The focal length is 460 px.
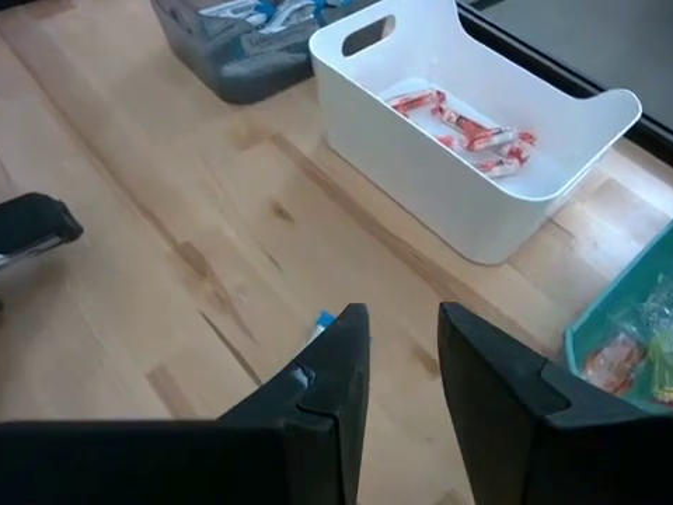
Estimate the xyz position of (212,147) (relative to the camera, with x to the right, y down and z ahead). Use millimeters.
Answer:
(-95, -81, 360)

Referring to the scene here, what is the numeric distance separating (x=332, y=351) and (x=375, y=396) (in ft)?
0.63

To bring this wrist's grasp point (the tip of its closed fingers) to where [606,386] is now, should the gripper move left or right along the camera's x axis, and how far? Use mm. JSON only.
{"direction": "right", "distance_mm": 136}

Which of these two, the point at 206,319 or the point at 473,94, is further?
the point at 473,94

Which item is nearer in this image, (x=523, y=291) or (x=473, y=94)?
(x=523, y=291)

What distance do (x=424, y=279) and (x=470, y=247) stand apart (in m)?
0.04

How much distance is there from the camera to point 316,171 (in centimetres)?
34.8

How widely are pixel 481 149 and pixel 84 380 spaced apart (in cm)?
29.9

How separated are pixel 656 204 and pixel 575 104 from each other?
107 mm

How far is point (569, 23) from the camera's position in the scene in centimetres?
204.7

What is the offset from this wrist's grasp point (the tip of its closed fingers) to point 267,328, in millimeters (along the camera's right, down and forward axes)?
(-60, 28, 171)

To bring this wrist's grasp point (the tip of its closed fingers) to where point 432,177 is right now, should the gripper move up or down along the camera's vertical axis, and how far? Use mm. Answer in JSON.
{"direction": "up", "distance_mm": 64}

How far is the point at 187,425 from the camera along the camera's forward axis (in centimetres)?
3.6

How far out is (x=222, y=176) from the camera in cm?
34.5

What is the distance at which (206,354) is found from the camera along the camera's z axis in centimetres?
27.0

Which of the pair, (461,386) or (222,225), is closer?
(461,386)

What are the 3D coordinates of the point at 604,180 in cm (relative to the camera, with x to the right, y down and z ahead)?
(21.5, -5.8, 34.8)

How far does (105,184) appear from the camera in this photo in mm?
338

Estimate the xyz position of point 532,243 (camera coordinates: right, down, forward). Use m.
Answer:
(0.139, -0.007, 0.315)

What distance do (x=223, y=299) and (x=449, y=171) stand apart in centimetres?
15.7

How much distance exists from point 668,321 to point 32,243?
1.196 ft

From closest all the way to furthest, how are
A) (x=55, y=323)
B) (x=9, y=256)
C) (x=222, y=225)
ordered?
(x=9, y=256)
(x=55, y=323)
(x=222, y=225)

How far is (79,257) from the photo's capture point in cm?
30.5

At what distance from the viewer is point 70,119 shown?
14.71 inches

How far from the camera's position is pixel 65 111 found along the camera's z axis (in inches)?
14.90

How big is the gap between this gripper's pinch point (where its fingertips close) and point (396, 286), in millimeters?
189

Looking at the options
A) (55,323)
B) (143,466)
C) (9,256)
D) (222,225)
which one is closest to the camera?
(143,466)
